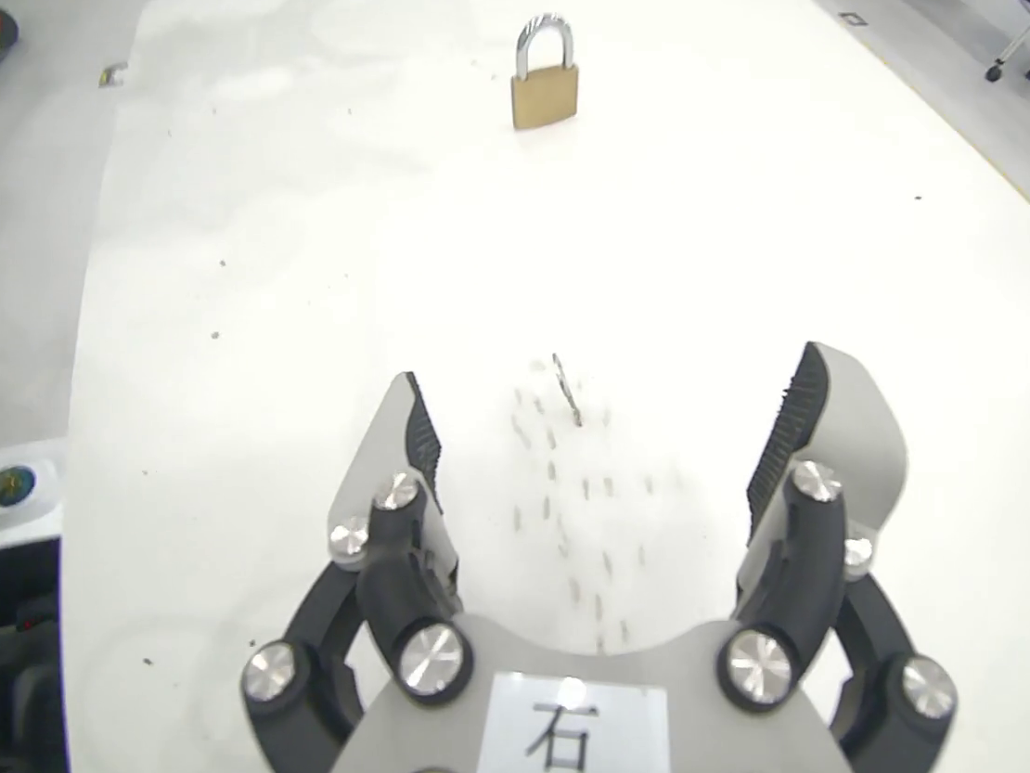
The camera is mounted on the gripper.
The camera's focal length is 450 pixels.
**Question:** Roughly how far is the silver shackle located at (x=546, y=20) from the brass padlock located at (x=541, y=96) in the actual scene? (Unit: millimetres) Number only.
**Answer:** 41

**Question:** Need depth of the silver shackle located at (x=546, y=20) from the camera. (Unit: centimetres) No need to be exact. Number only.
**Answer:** 25

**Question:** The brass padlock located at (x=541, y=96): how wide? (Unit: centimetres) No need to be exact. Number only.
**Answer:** 4

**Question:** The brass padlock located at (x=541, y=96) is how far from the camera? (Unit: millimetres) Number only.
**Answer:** 283

